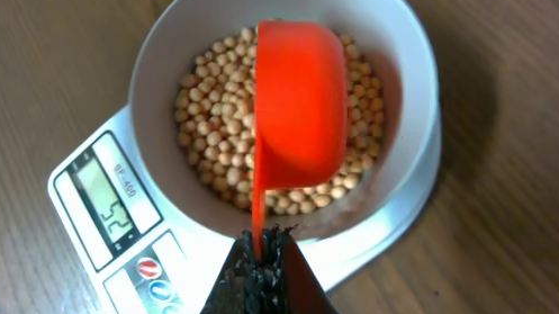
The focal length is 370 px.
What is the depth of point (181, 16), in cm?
16.3
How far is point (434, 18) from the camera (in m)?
0.22
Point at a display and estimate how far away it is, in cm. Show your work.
Location: (116, 223)
Edge pixels: (84, 165), (123, 234)
Span in pixels = √((123 - 84)² + (234 - 165)²) = 79 px
Actual span ≈ 5.0 cm
Depth = focal length × actual span / span in pixels = 370 × 5.0 / 79 = 23.4 cm
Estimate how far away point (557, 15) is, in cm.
20.4
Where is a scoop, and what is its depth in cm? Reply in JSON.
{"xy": [300, 91], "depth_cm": 11.7}
